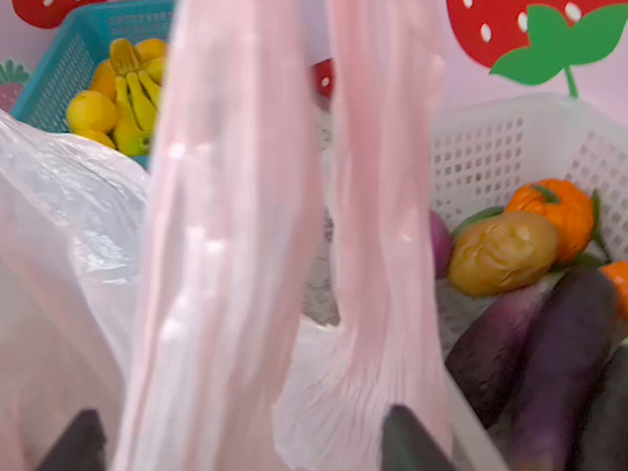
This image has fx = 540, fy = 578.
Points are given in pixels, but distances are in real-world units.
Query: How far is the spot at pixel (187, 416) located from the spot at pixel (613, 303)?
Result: 16.2 in
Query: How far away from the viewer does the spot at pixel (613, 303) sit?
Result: 17.1 in
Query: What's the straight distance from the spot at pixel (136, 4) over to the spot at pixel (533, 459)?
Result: 25.2 in
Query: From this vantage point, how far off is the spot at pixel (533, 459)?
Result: 13.9 in
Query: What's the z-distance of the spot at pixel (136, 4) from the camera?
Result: 26.7 in
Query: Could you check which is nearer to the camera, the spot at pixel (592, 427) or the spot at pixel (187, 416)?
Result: The spot at pixel (187, 416)
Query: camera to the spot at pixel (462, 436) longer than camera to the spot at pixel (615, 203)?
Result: No
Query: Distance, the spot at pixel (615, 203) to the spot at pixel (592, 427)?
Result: 7.6 in
